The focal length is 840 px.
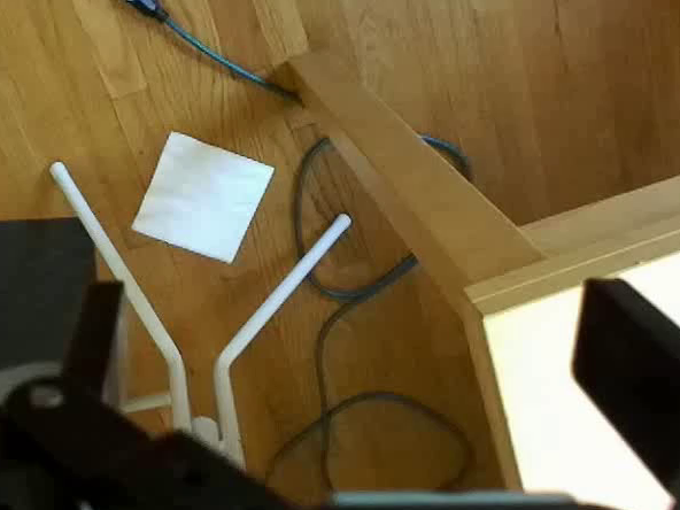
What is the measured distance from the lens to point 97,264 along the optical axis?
4.122ft

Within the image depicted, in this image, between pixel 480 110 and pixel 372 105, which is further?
pixel 480 110

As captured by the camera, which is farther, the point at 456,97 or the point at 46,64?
the point at 456,97

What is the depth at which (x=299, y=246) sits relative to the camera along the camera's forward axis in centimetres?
132.2

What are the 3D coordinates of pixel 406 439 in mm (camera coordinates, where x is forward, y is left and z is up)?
(1568, -111, -328)

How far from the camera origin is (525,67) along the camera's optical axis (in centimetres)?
128.7

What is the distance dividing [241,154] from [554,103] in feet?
1.559

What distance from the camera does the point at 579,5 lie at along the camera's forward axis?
1.267 m

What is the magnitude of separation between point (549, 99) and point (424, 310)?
1.284ft

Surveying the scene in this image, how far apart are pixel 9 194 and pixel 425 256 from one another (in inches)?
30.64

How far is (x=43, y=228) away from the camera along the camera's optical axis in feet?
3.981

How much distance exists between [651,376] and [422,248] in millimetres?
499

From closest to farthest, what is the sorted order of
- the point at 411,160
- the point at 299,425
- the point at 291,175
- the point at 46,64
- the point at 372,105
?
the point at 411,160 < the point at 372,105 < the point at 46,64 < the point at 291,175 < the point at 299,425

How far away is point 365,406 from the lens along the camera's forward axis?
1.514 meters

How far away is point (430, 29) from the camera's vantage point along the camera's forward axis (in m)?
1.226

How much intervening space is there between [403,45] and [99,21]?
434 mm

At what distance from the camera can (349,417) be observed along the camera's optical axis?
151.7 centimetres

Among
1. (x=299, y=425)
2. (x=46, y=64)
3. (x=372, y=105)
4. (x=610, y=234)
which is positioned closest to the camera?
(x=610, y=234)

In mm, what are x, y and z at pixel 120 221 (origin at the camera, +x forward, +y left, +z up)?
(1239, 332, 50)

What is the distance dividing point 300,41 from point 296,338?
49.5 centimetres

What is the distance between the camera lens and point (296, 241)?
131.7 cm

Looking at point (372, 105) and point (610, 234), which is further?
point (372, 105)

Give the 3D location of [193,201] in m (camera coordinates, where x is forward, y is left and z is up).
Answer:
(1.247, 0.220, 0.080)
